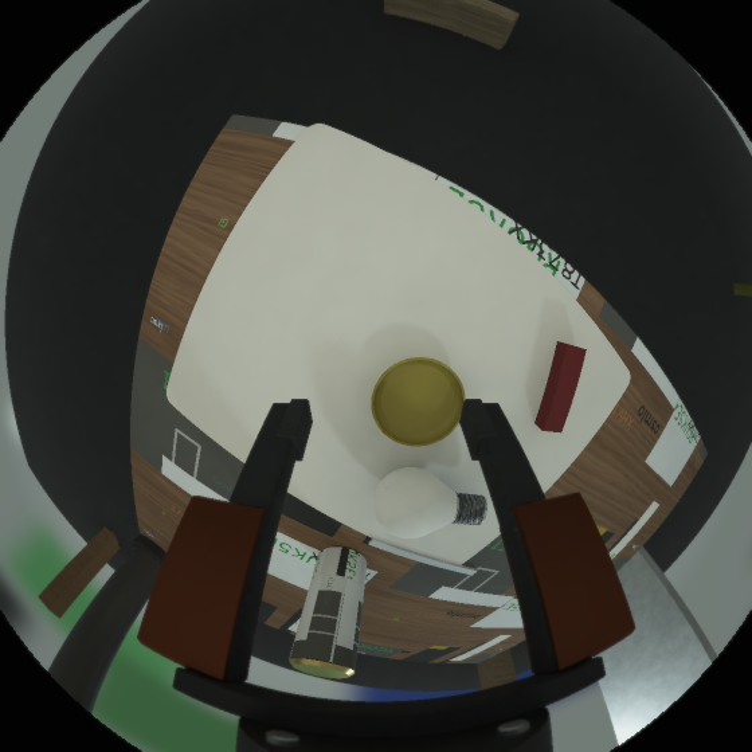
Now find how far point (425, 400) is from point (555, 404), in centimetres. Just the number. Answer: 10.1
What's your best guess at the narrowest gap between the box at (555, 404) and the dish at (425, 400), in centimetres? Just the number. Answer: 6.7
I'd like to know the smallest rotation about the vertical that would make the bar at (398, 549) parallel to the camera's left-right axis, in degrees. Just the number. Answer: 29
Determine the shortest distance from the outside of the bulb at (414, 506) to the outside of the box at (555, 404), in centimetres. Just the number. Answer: 6.8
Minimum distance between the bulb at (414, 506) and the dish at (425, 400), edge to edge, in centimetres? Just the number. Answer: 1.6
